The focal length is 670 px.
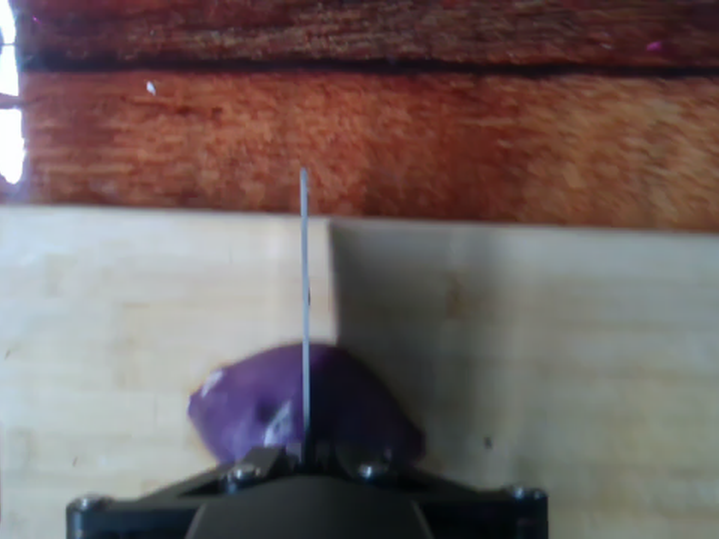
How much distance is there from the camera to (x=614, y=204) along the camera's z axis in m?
0.310

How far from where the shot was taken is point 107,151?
0.991ft

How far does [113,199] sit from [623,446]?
0.256 meters

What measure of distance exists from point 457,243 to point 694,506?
16.1 cm

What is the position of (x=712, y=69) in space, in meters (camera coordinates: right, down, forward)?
(0.153, -0.087, 0.303)

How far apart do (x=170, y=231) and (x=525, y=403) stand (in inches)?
6.86

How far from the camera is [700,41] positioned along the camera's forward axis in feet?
0.988

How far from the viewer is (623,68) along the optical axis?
30.2 cm

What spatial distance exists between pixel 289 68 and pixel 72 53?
0.097 m

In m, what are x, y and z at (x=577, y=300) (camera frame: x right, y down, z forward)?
(0.094, 0.013, 0.300)

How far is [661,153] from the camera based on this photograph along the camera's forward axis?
0.307 meters

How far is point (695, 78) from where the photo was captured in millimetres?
303

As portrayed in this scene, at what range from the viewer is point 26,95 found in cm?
29.8

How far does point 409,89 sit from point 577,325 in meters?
0.127

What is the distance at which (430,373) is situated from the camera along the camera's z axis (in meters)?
0.303

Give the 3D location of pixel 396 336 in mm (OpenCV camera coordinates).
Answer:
(16, 29, 301)

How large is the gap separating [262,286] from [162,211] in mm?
55

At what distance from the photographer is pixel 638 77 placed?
30.3 cm
